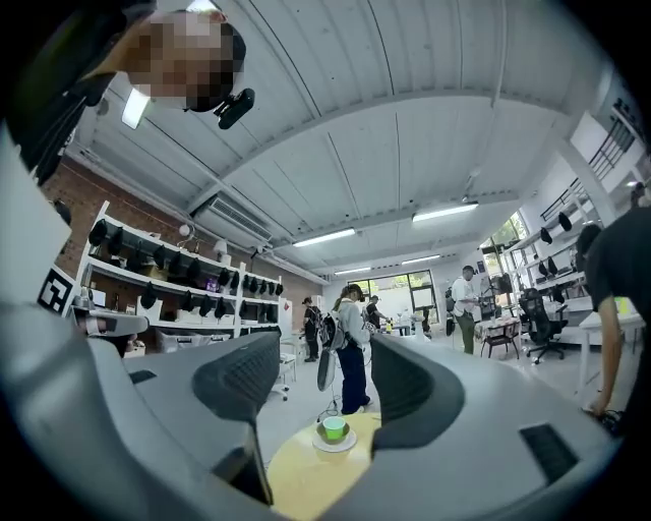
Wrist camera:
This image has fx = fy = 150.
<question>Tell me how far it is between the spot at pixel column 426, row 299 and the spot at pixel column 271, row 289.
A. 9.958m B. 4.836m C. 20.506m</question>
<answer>B.</answer>
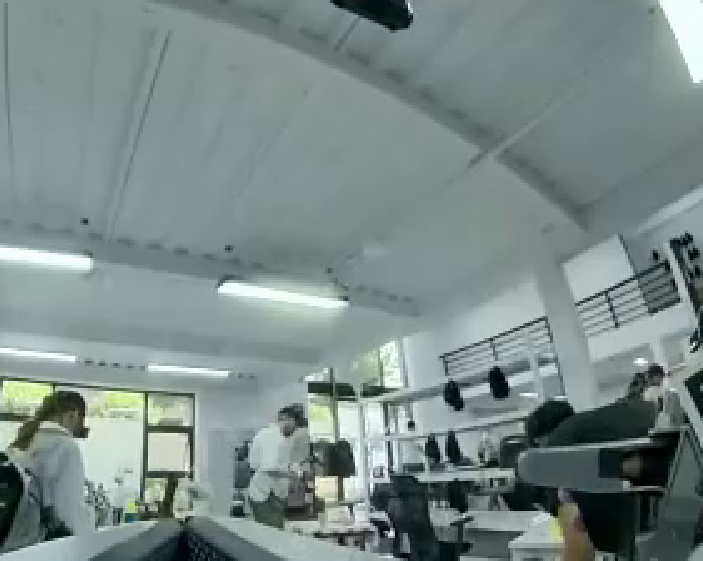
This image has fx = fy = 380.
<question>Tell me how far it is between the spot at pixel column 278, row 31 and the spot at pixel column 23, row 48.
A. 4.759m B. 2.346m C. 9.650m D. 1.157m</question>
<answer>D.</answer>
